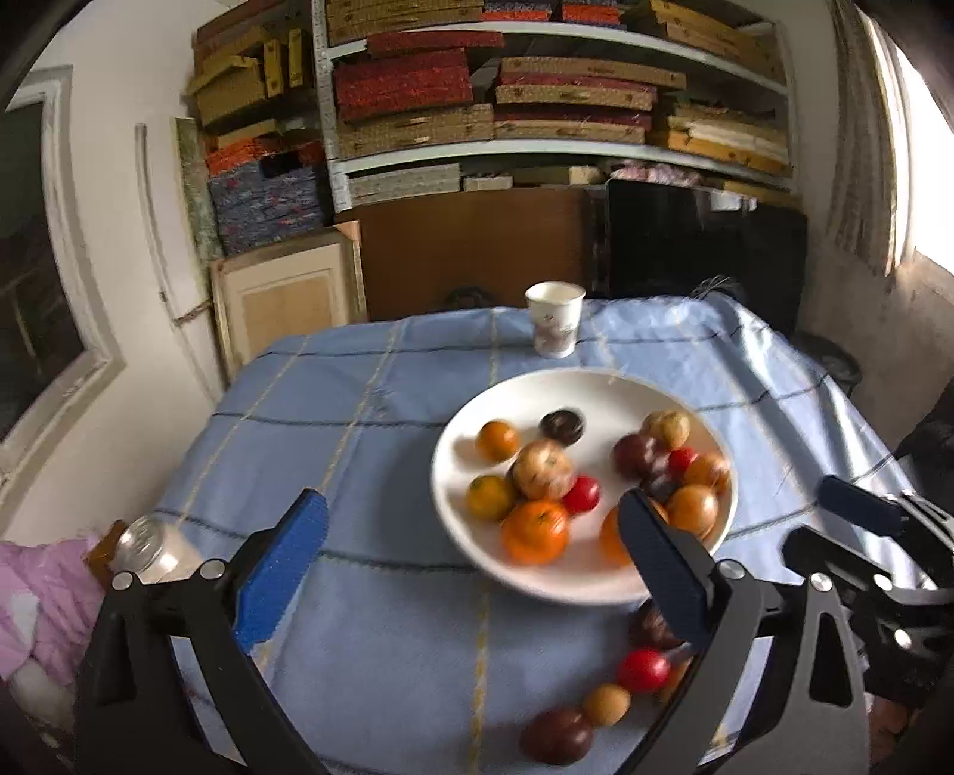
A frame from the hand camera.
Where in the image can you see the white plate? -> [470, 411]
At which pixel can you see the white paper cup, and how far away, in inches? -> [556, 318], 17 in
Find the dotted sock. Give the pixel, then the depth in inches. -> I don't see the dotted sock anywhere in the frame.
